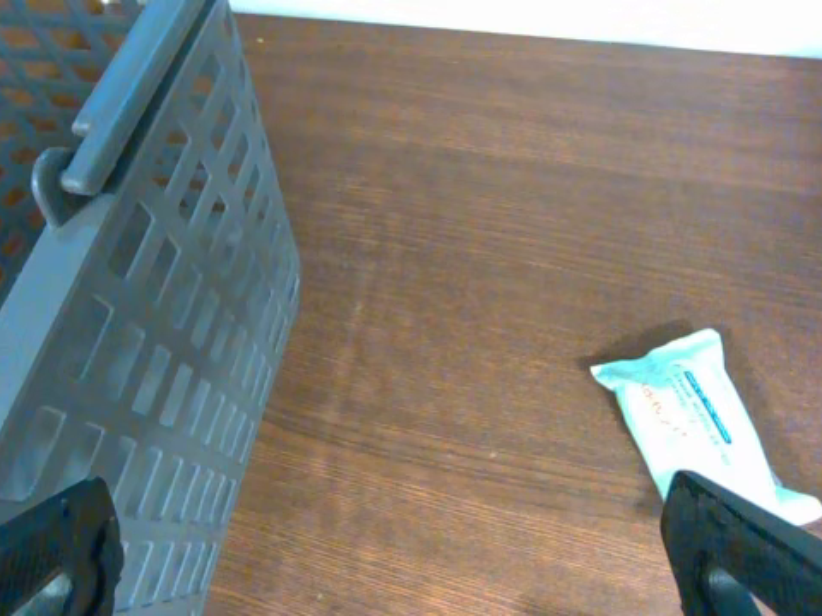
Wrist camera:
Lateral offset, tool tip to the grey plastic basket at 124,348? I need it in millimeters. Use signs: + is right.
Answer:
-95
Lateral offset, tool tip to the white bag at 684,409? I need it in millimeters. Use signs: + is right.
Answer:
179
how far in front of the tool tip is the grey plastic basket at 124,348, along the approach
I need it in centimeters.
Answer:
9.9
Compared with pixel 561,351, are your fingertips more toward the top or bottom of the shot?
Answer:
bottom
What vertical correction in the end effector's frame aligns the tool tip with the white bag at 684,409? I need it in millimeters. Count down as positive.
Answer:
135
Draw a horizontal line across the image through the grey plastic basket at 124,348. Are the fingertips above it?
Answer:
no
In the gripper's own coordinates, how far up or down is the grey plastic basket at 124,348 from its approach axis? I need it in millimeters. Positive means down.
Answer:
26
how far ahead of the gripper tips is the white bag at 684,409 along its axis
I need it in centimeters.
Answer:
21.0
